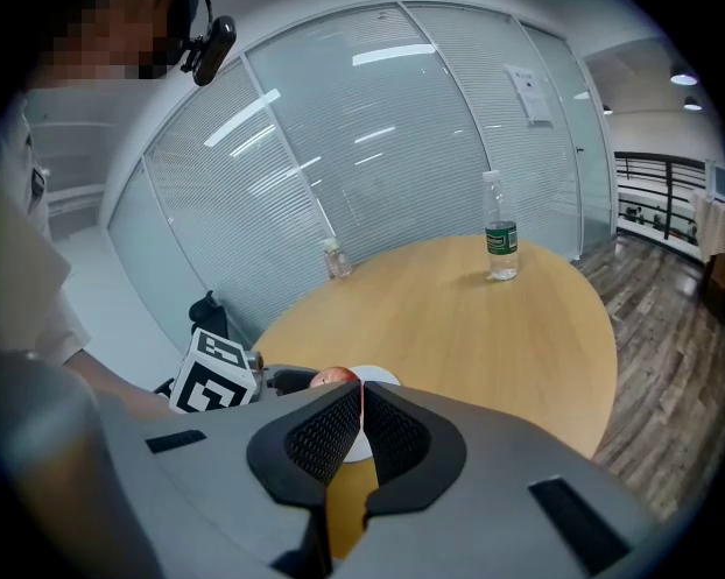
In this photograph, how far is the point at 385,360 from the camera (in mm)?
295

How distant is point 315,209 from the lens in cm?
91.5

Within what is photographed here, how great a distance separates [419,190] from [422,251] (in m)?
0.437

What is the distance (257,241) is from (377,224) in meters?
0.730

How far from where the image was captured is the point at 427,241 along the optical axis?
2.536 feet

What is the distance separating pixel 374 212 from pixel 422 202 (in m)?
0.279

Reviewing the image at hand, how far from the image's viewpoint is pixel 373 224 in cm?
95.6

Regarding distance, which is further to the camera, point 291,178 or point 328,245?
point 291,178

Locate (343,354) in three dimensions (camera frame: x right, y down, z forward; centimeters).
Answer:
(-4.0, 13.7, 35.5)

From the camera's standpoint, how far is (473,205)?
91.3 cm

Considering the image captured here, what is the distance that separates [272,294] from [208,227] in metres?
0.630

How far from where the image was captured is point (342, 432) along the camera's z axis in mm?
77

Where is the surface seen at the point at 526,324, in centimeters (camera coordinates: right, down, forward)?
(26.1, 5.5, 21.8)

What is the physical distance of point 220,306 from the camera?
0.977 metres

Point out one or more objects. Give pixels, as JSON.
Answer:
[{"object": "apple", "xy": [329, 378]}]

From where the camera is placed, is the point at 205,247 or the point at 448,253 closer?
the point at 448,253

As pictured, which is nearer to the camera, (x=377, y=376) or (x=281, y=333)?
(x=377, y=376)

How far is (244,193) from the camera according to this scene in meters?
0.849
